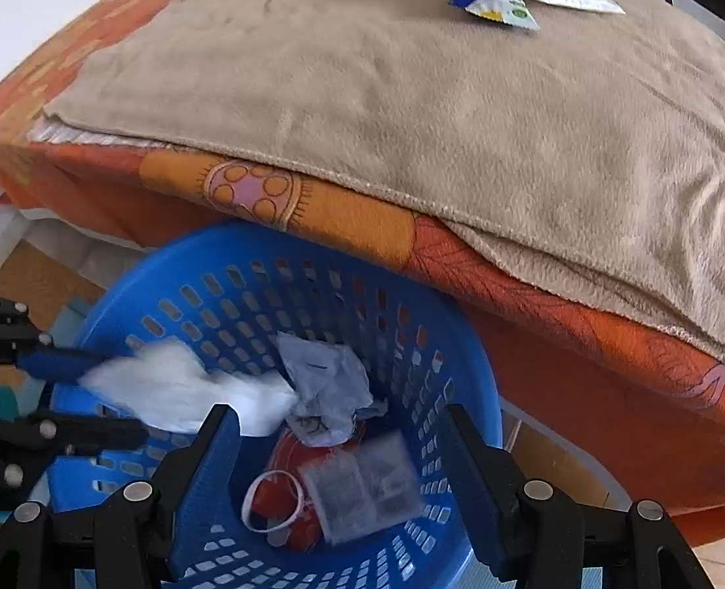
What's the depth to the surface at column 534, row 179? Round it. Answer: Around 0.16 metres
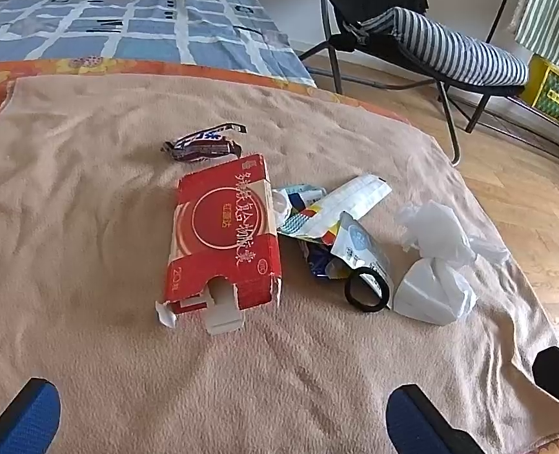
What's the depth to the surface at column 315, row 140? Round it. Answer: Around 0.50 metres
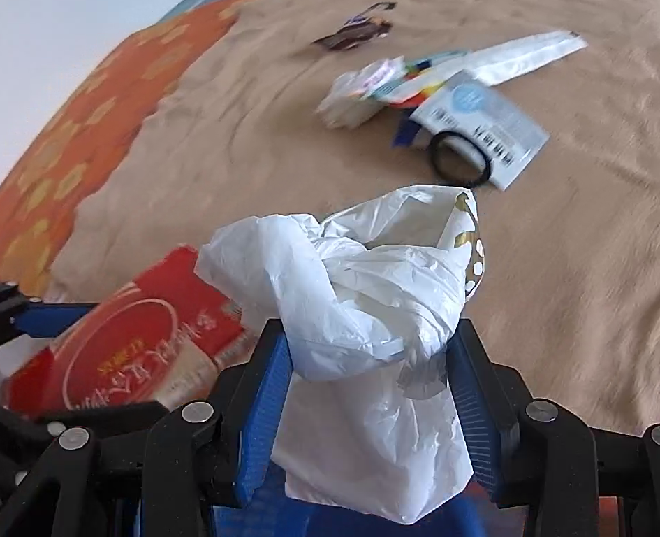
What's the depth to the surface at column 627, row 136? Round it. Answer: Around 0.23 metres
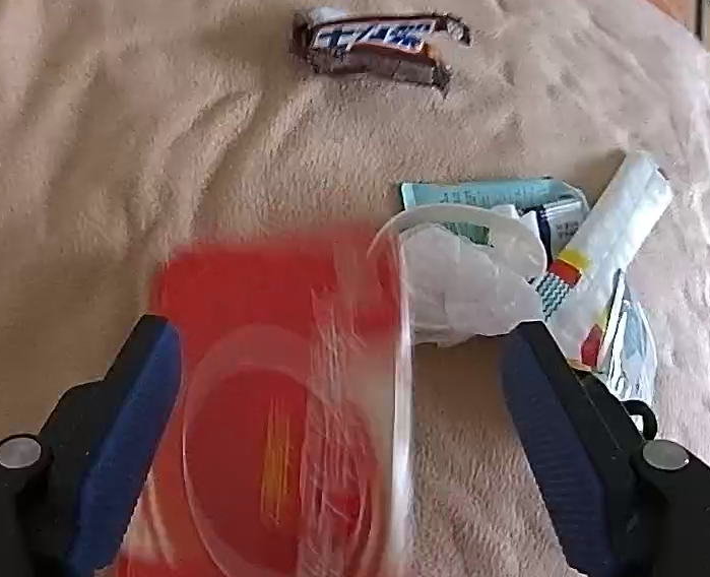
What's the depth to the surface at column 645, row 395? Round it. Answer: Around 0.28 metres
